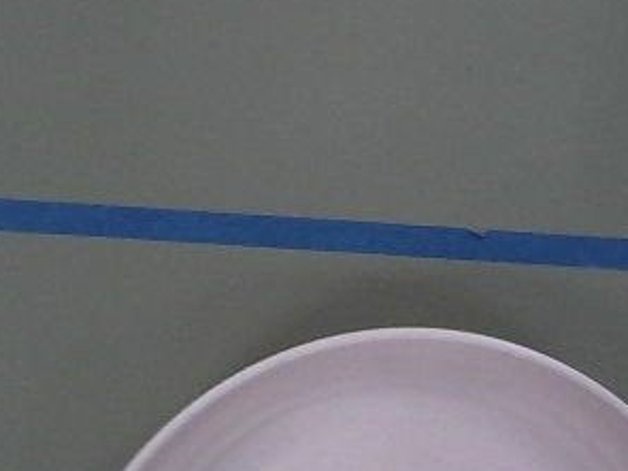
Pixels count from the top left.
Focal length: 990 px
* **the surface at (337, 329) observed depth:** 30.4 cm
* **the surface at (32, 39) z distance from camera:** 29.4 cm
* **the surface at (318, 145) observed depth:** 30.0 cm
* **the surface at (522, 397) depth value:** 30.0 cm
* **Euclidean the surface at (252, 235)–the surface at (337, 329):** 3.9 cm
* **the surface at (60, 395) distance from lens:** 30.0 cm
